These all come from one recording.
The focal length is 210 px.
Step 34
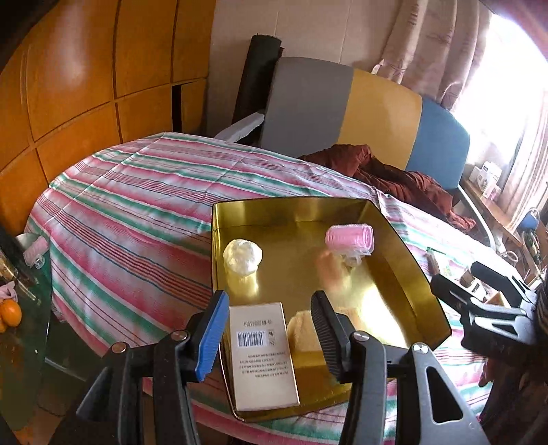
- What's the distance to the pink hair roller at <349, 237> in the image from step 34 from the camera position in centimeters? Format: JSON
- {"value_cm": 27.1}
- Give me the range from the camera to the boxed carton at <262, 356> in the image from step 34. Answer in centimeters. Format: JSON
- {"value_cm": 15.5}
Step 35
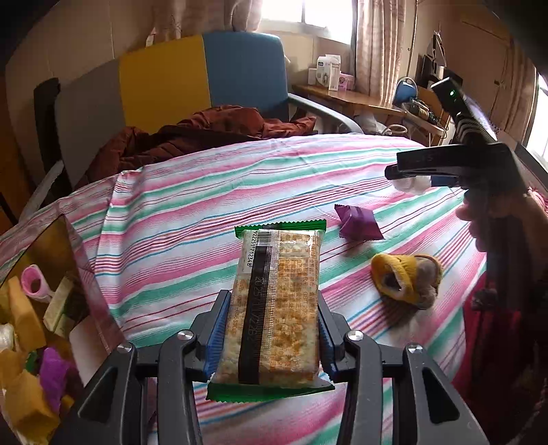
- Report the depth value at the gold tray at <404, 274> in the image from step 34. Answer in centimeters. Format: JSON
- {"value_cm": 27.4}
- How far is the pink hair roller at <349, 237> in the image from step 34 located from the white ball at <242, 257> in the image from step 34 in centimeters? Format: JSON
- {"value_cm": 14.4}
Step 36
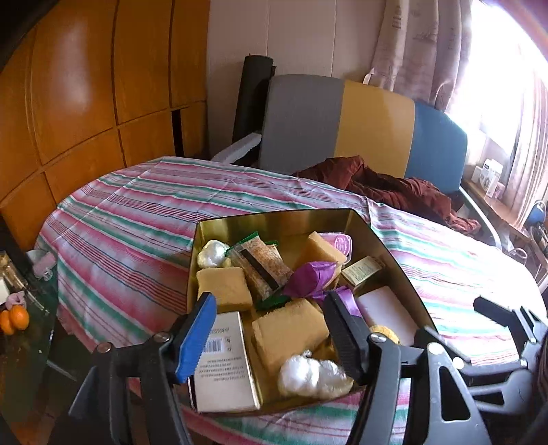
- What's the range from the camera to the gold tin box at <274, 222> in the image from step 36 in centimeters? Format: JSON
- {"value_cm": 35.2}
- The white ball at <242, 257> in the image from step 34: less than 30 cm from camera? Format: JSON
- {"value": true}
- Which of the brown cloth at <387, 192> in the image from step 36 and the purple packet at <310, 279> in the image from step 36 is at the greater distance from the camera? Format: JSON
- {"value": "brown cloth"}
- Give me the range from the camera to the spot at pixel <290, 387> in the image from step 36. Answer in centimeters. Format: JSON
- {"value_cm": 15.4}
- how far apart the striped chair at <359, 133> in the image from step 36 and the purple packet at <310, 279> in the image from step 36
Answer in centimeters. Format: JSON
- {"value_cm": 91.2}
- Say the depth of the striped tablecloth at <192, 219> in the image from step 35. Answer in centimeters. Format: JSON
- {"value_cm": 25.3}
